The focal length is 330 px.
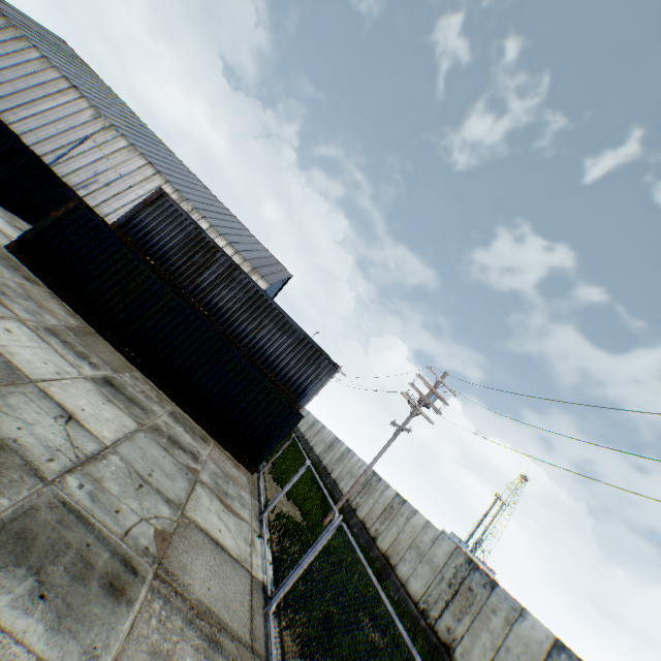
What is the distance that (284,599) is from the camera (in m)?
7.54

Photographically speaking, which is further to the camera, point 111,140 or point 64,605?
point 111,140

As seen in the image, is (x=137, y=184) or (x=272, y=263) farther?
(x=272, y=263)

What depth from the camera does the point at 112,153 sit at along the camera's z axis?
38.2 m

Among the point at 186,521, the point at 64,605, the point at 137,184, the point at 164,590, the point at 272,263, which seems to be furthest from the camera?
the point at 272,263

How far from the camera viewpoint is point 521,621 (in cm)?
1070

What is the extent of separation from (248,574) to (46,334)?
7.83 m

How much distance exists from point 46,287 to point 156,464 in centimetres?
878

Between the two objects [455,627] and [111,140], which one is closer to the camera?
[455,627]

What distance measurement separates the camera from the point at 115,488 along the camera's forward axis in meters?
5.79

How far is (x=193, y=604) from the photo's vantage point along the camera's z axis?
5012 millimetres

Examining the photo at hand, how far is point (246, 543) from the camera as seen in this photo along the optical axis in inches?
314

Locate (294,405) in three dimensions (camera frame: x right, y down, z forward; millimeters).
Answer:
(-1752, 3682, 16250)

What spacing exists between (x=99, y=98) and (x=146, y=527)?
184 feet

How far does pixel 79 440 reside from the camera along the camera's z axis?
607 centimetres

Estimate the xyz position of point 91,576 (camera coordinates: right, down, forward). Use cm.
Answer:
(-293, 302, 405)

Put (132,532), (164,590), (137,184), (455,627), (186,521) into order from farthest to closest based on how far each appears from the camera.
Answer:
(137,184), (455,627), (186,521), (132,532), (164,590)

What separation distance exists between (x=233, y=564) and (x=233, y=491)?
3.49 metres

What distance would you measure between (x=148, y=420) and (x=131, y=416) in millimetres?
698

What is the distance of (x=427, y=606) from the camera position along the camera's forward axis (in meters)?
13.4

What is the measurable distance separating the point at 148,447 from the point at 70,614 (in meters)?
4.78

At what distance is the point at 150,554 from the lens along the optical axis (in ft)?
16.9

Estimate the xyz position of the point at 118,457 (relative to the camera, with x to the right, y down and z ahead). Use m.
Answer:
(-4.27, 2.55, 6.65)
